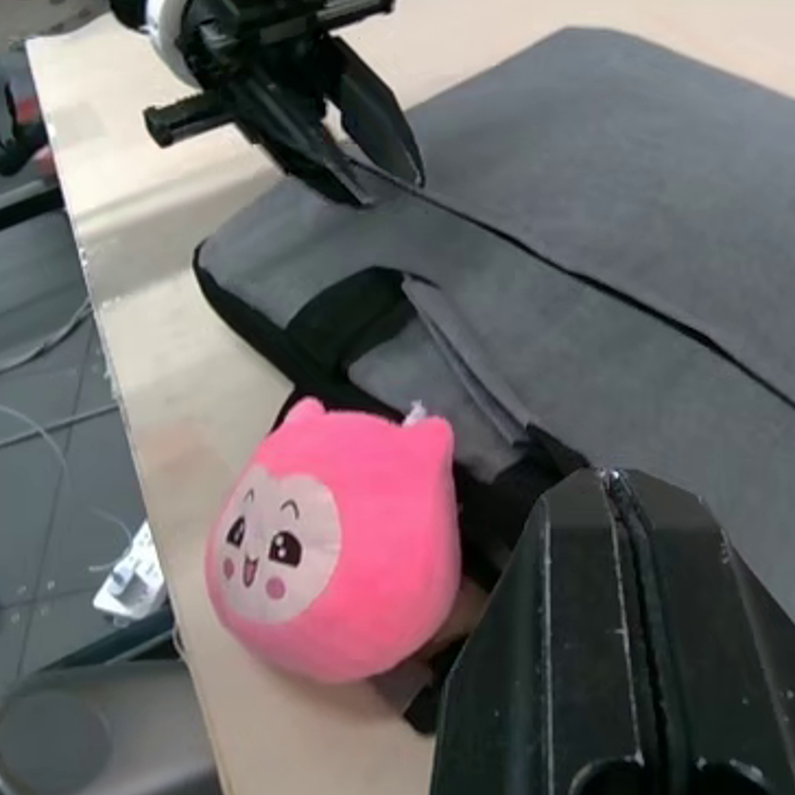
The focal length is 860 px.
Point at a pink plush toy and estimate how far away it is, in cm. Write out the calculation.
Pixel: (337, 538)
Edges: (317, 677), (355, 413)
Size in the image = √((355 - 317)² + (677 - 413)²) = 267 px
Real size ≈ 8.1 cm
Depth = focal length × real size / size in the image = 860 × 8.1 / 267 = 26.1 cm
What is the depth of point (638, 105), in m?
0.43
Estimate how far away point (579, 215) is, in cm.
36.3
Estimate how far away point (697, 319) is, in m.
0.31
